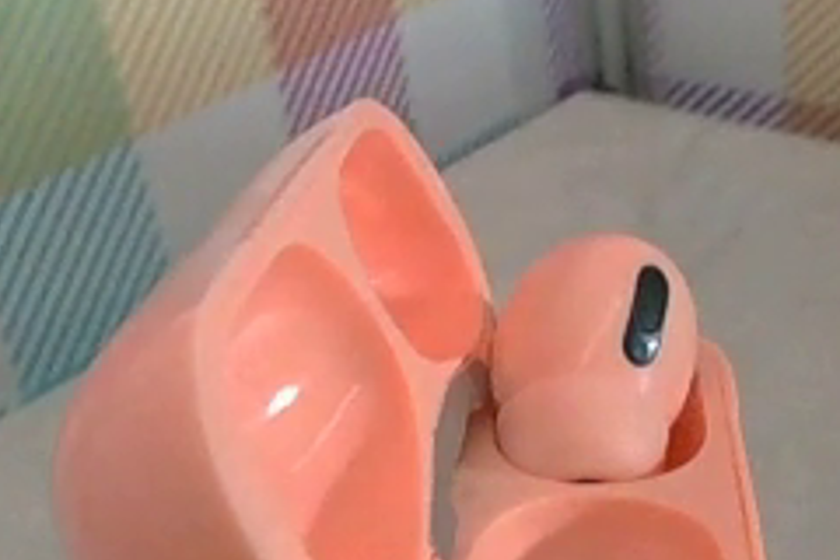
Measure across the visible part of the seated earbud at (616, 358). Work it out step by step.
Real span ≈ 1.5 cm
Edges: (491, 358), (694, 358)
Span in the image = 694 − 491 = 203 px
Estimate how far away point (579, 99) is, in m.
0.83
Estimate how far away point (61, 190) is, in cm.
60.0
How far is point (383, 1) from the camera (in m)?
0.74
